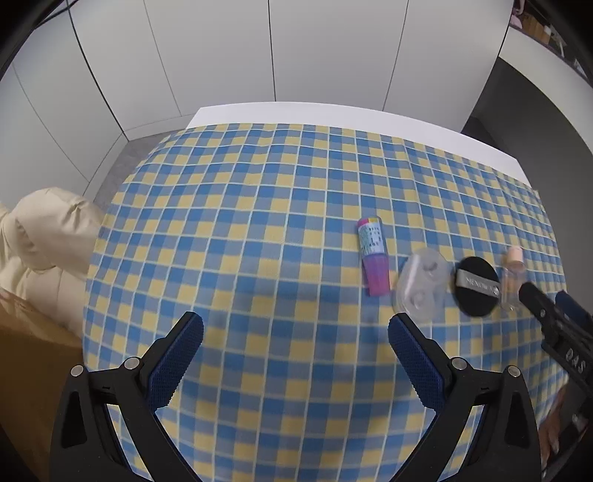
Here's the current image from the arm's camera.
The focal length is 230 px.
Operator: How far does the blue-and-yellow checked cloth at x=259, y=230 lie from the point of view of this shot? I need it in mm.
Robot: 171 millimeters.
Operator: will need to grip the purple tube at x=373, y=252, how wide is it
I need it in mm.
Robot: 19 millimeters.
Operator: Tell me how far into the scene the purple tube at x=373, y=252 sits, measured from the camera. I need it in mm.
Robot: 152 millimeters.
